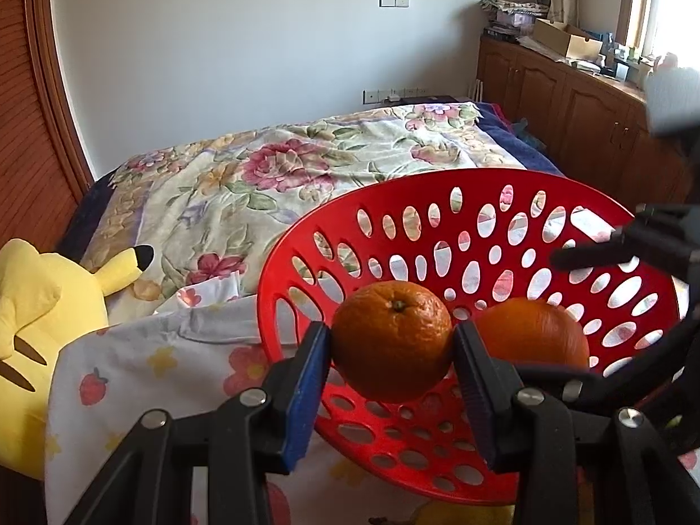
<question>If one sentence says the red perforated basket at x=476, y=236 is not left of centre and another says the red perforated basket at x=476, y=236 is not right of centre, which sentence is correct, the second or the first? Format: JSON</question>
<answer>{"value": "the first"}</answer>
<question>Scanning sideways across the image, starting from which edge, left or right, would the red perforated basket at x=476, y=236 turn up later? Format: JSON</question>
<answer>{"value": "left"}</answer>
